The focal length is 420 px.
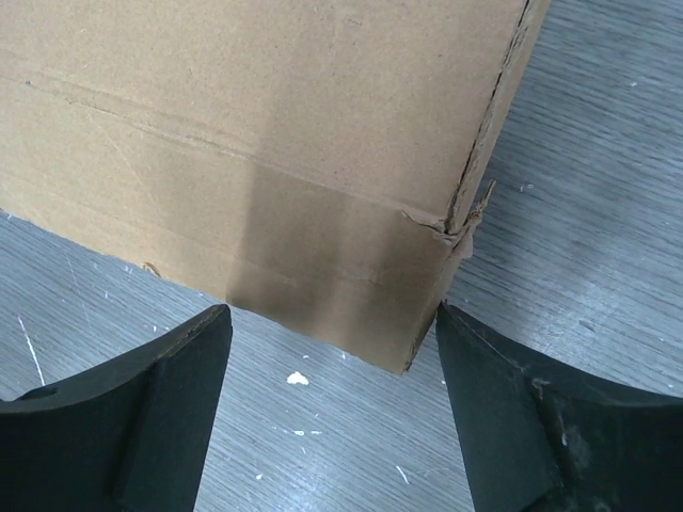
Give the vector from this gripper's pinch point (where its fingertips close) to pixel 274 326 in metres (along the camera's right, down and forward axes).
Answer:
(-0.027, 0.013, 0.049)

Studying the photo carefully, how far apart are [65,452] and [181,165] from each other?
0.293 feet

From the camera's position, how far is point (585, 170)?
14.8 cm

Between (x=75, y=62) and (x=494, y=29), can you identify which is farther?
(x=75, y=62)

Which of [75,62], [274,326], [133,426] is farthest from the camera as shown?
[274,326]

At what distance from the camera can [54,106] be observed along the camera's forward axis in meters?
0.139

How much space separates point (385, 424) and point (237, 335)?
0.082 m

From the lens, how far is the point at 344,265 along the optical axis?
12.1 centimetres

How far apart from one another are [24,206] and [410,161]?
15.3 cm

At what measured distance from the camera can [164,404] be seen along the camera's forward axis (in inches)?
3.67

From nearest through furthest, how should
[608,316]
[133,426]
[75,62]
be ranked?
1. [133,426]
2. [75,62]
3. [608,316]

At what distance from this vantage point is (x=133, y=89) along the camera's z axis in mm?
127

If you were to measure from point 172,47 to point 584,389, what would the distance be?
131 mm

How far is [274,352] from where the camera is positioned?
0.201 m

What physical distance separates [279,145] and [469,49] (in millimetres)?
53

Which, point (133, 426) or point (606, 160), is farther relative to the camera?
point (606, 160)

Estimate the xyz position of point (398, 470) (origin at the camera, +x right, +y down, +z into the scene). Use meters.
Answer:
(0.029, 0.097, 0.192)

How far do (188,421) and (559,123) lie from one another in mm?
154

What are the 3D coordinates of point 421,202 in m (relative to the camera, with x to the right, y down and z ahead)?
(0.022, -0.015, 0.107)

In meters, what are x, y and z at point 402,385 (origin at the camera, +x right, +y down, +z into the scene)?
(0.029, 0.055, 0.184)

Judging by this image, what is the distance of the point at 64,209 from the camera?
15.4cm

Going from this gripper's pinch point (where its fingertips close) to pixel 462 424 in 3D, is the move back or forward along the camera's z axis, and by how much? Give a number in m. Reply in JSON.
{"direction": "back", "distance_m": 0.030}

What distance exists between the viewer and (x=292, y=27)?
10.7 centimetres

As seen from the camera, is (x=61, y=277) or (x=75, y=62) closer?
(x=75, y=62)

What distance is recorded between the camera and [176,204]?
134mm

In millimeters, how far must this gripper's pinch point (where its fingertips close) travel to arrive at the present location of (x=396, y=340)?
30

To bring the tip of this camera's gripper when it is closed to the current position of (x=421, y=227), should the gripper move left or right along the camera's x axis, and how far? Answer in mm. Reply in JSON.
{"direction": "right", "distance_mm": 24}
